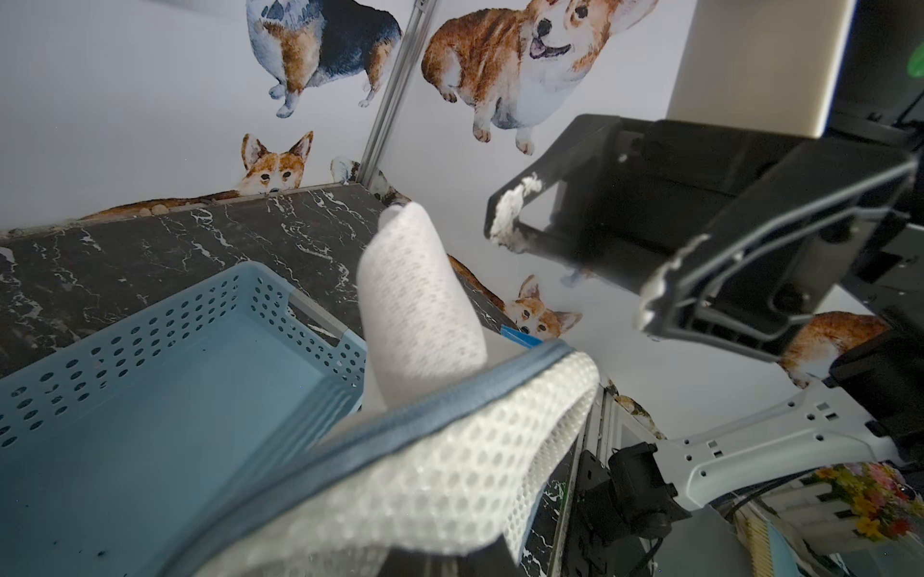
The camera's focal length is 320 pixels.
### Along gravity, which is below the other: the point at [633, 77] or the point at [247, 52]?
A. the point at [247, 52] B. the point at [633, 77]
A

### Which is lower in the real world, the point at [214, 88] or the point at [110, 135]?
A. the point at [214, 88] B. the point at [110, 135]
B

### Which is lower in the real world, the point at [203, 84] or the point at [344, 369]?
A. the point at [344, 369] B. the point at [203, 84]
A

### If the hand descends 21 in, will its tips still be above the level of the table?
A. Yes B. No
B

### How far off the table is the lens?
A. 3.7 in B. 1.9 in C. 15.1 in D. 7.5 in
C

